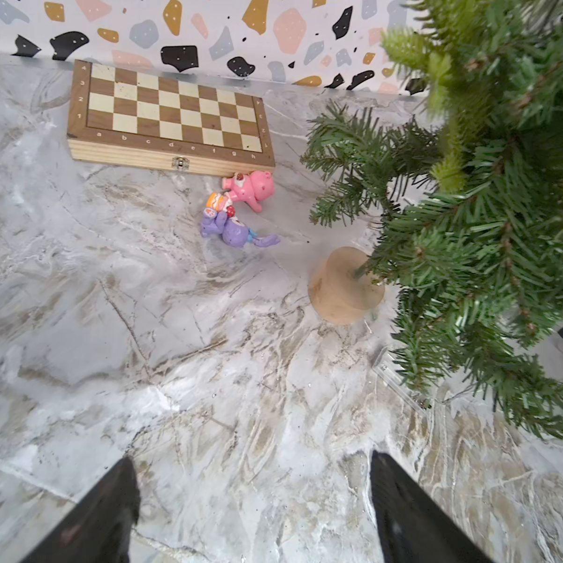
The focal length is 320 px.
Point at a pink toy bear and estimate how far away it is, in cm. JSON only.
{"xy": [251, 188], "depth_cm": 39.2}
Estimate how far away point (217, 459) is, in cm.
28.4
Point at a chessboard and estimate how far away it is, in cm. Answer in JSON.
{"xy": [145, 120], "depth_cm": 37.1}
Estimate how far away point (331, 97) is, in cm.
57.6
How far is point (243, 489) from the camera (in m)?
0.28
